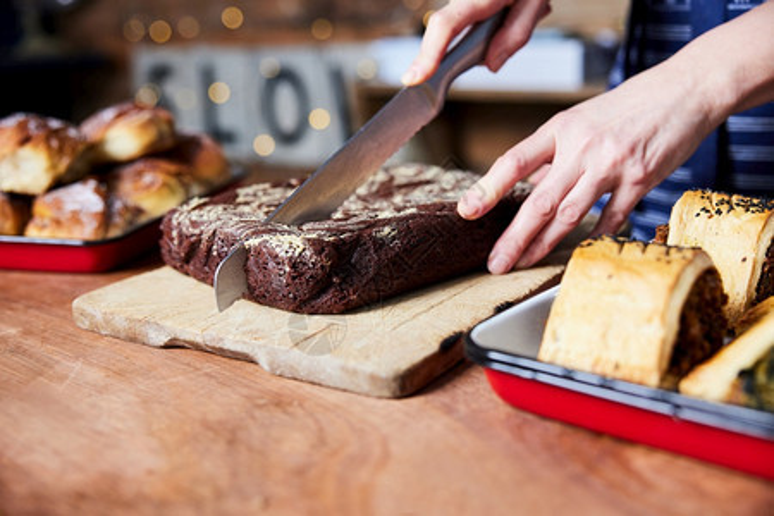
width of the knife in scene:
2.9 centimetres
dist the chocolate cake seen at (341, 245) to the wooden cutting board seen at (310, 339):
8.0 centimetres
